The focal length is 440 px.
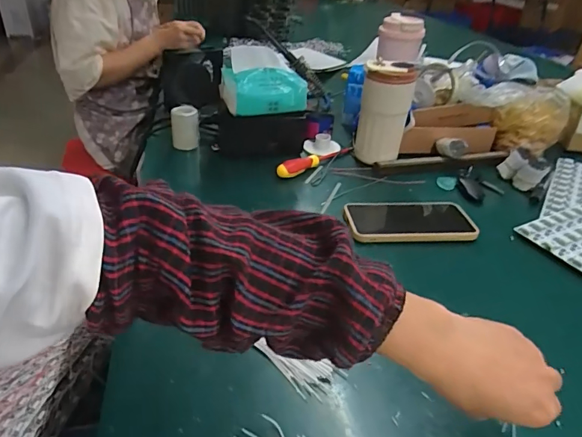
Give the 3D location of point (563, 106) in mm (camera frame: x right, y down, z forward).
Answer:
(456, -189, 775)

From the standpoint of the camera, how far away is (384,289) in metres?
0.276

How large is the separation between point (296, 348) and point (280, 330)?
0.045m

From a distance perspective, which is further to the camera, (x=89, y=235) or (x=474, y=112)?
(x=474, y=112)

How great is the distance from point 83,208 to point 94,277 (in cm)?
3.8

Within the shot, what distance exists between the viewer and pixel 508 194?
707 mm

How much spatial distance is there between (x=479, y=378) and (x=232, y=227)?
18.4 cm

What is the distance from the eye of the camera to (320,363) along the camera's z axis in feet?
1.322

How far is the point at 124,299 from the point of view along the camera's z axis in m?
0.256

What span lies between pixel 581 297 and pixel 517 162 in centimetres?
25.6

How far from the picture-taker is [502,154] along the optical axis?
764mm

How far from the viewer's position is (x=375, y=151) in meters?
0.727

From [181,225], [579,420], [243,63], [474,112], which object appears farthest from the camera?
[474,112]

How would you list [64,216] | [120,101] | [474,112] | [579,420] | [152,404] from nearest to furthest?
[64,216], [152,404], [579,420], [474,112], [120,101]

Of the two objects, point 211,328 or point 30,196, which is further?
point 211,328

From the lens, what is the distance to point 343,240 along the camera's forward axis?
0.931 ft

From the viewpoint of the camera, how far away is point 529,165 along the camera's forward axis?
0.698 m

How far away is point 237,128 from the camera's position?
0.792m

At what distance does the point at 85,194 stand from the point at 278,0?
4.391ft

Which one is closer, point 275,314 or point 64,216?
point 64,216

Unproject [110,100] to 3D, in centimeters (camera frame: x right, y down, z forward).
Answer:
(-51.0, -33.3, 119.4)

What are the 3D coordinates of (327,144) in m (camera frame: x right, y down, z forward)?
(0.064, -0.131, 0.778)

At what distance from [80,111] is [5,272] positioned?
1127 millimetres
